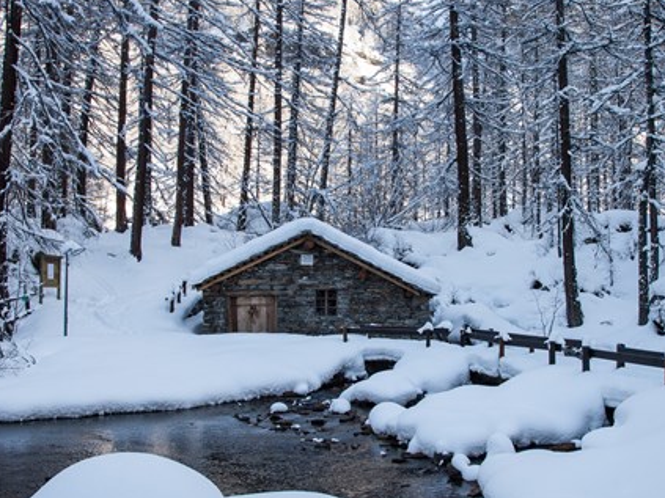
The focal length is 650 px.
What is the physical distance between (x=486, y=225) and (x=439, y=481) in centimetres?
2222

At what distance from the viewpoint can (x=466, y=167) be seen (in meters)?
25.1

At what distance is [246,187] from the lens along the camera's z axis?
27733 mm

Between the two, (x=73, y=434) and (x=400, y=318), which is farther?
(x=400, y=318)

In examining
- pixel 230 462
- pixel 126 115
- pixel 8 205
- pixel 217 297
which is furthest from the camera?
pixel 126 115

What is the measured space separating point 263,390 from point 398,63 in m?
21.2

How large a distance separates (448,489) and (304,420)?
206 inches

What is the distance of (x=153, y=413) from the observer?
14.9 m

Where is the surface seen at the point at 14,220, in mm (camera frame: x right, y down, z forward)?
(-7936, -705, 16411)

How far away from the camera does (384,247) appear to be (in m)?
26.6

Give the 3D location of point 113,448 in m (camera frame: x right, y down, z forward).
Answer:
(-4.02, 3.68, 12.01)

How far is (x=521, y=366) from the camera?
16.1 m

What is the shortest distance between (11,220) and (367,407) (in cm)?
990

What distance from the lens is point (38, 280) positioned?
22.5 metres

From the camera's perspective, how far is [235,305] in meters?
21.7

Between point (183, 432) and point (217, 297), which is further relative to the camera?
point (217, 297)

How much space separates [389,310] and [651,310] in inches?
321

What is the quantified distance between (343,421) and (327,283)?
803cm

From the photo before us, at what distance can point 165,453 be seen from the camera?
11696 millimetres

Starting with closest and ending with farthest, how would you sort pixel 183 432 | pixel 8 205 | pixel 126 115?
pixel 183 432 < pixel 8 205 < pixel 126 115

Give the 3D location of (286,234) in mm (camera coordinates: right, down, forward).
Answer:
(-1490, -462, 21246)

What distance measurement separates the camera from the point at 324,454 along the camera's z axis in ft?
38.6

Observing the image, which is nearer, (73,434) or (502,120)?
(73,434)
